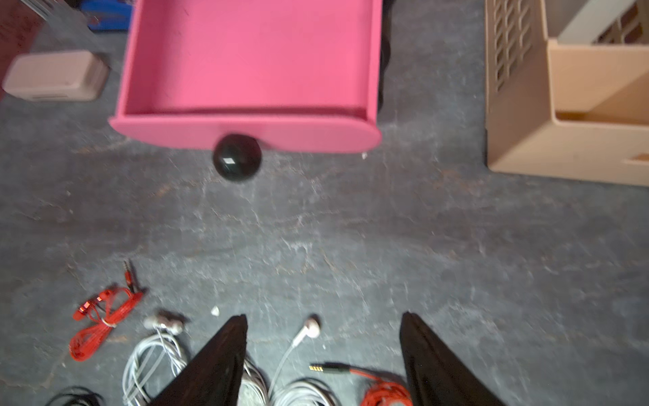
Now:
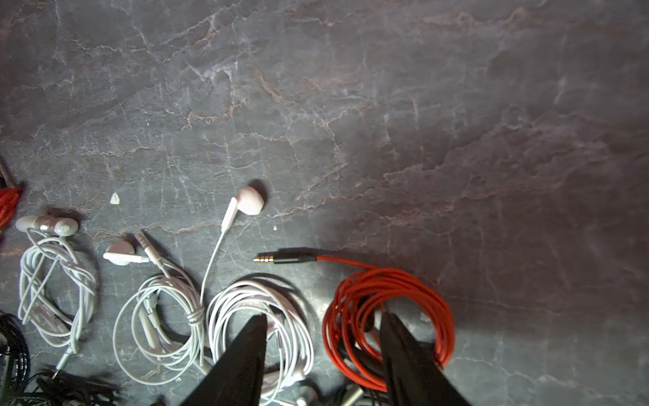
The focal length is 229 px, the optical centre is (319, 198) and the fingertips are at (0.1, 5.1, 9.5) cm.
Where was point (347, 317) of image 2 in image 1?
out of view
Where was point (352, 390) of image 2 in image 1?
out of view
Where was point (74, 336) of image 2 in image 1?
out of view
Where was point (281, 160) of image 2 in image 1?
[331, 304]
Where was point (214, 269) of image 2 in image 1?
[280, 371]
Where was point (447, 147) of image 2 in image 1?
[422, 312]
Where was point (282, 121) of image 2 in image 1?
[334, 282]
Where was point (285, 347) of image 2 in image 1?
out of view
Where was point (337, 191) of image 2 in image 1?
[363, 328]
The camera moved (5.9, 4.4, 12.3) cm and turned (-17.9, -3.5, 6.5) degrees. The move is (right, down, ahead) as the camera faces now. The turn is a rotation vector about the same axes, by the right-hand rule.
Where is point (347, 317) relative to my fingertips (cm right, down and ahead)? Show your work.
Match in image 1: out of view, so can't triangulate
Depth ≈ 11.8 cm
Right of the camera ≈ 1.4 cm
Down from the camera ≈ 5.7 cm
From the fingertips = (right, down, depth) − fingertips = (1.4, 5.7, 11.8) − (0.1, 5.1, 9.5) = (1.3, 0.6, 2.3) cm
Between the fingers? no
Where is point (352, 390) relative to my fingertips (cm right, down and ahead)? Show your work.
Match in image 1: out of view, so can't triangulate
Depth ≈ 12.3 cm
Right of the camera ≈ 1.8 cm
Down from the camera ≈ 9.7 cm
From the fingertips = (right, down, depth) − fingertips = (1.8, 9.7, 12.3) − (0.1, 5.1, 9.5) = (1.7, 4.6, 2.8) cm
Between the fingers? no
